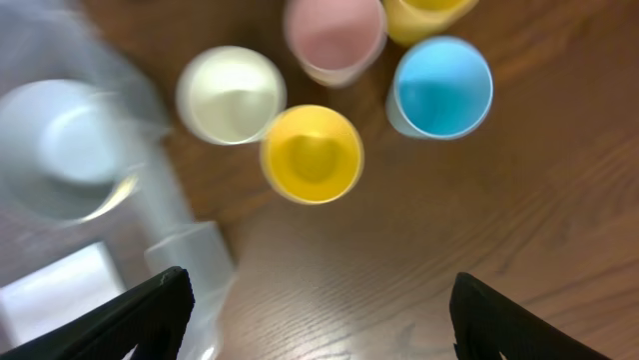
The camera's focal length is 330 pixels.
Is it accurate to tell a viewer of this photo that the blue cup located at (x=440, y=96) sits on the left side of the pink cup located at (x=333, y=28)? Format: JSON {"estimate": "no"}
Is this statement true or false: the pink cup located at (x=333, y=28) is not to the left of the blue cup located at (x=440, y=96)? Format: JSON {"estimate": "false"}
